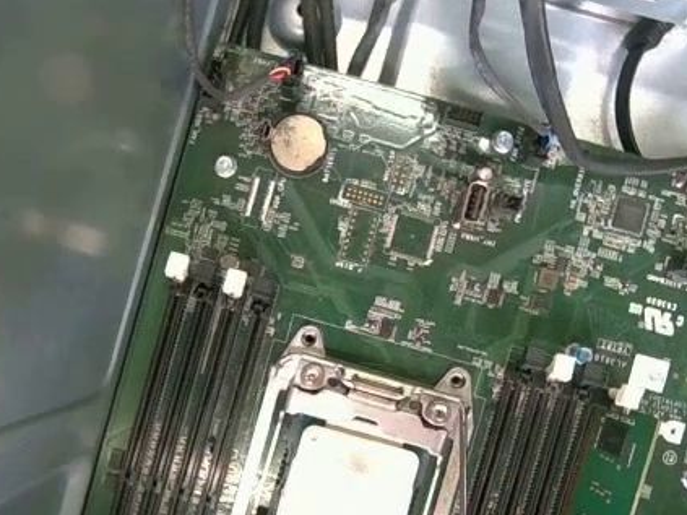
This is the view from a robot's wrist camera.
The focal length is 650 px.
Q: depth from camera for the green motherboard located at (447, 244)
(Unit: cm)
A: The green motherboard located at (447, 244) sits about 23.7 cm away.
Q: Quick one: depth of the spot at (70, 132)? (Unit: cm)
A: Depth: 15.0 cm.
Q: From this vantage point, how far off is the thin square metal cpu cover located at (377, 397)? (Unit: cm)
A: Approximately 22.6 cm.
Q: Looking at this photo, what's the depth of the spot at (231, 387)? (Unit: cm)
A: 23.0 cm, roughly.
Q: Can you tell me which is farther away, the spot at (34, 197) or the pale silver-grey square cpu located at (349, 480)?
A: The pale silver-grey square cpu located at (349, 480) is more distant.
